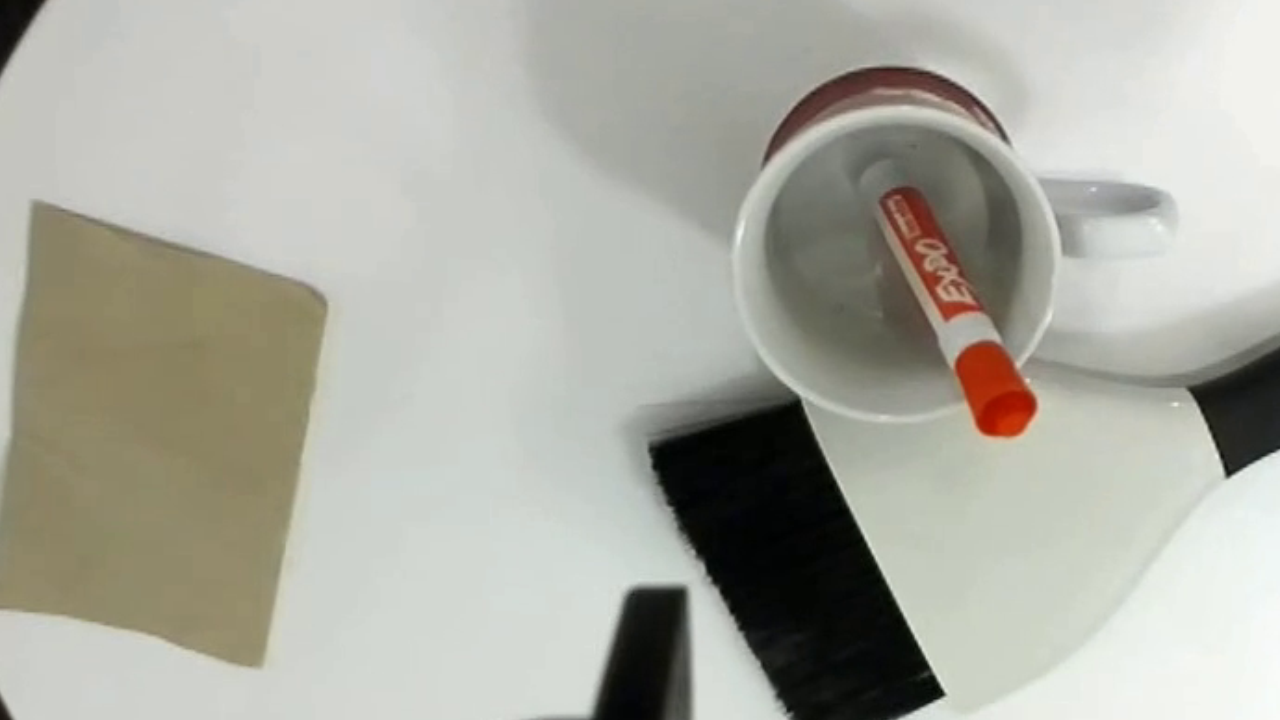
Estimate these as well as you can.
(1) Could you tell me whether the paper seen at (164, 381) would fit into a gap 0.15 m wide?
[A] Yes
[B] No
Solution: A
